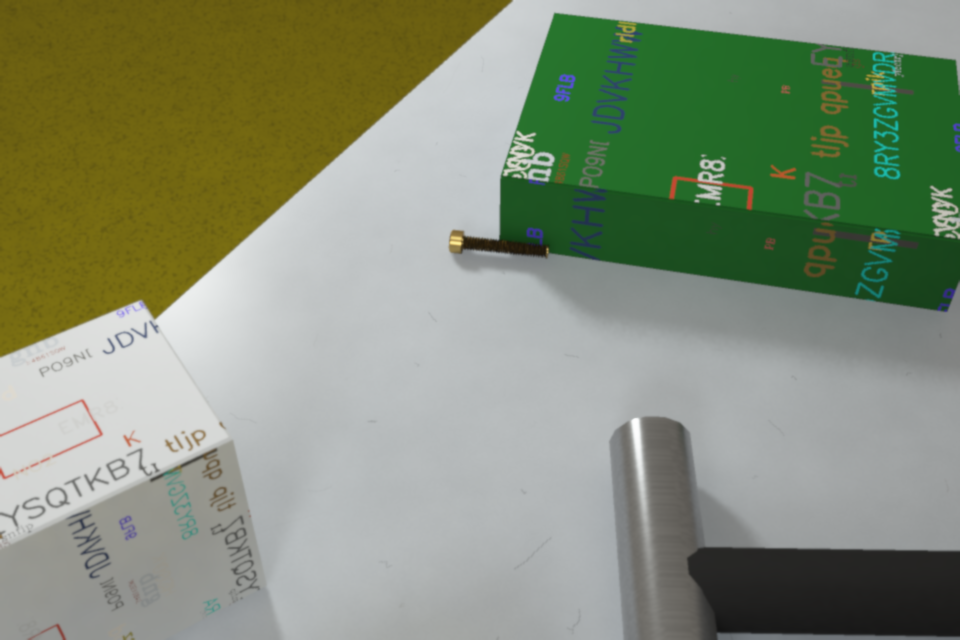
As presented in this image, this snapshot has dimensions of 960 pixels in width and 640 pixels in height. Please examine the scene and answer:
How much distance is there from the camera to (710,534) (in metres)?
0.38

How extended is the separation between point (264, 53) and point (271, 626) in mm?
1807

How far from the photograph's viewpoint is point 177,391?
329mm

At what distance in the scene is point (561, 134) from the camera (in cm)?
47.3

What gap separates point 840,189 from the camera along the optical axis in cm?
44.9

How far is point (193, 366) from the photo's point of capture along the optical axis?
0.43 metres

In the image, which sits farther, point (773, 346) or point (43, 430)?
point (773, 346)

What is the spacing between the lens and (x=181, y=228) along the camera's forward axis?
5.700 ft

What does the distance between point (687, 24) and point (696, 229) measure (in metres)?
0.18

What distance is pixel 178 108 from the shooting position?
1943 millimetres

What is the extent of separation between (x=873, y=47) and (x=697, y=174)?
18.2 centimetres

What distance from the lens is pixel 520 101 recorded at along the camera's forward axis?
1.799 ft

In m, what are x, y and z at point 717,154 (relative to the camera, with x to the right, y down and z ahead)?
(0.092, -0.064, 0.464)

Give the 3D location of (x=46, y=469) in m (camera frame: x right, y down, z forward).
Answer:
(-0.112, 0.039, 0.310)

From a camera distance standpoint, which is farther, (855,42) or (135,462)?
(855,42)

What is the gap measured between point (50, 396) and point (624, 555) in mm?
170

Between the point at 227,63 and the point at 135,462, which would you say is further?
the point at 227,63
